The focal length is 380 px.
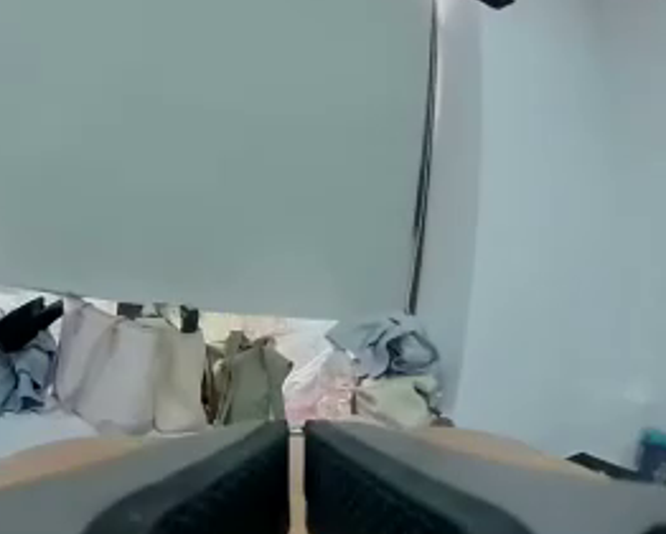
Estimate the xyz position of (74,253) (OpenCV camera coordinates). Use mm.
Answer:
(-656, -25, 843)

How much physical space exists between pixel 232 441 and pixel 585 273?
5.965ft

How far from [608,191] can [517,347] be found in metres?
0.995

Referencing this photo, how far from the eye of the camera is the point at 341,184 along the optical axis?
3.975 feet

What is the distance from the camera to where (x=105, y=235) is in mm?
878

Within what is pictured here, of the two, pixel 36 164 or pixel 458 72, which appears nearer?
pixel 36 164

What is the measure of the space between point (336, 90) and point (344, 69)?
86 mm

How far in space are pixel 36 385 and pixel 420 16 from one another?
176.3 centimetres

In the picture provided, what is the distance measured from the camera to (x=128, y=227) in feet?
2.971

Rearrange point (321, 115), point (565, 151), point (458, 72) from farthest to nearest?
point (565, 151)
point (458, 72)
point (321, 115)

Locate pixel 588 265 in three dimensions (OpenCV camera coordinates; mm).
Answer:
(1121, 13, 1540)

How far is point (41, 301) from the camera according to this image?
0.825 m

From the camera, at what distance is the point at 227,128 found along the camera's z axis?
101.5 centimetres

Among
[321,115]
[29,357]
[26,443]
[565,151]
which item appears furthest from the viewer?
[565,151]

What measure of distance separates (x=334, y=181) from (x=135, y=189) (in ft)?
1.981

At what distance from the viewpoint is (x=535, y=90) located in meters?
1.319

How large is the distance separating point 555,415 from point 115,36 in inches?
82.37

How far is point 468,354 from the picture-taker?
1168mm

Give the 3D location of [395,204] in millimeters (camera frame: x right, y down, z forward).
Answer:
(221, -216, 1322)

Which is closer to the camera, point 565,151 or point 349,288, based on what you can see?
point 349,288

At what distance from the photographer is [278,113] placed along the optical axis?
1.086 m

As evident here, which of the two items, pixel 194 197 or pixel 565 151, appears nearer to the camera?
pixel 194 197

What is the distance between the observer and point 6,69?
70.1 cm
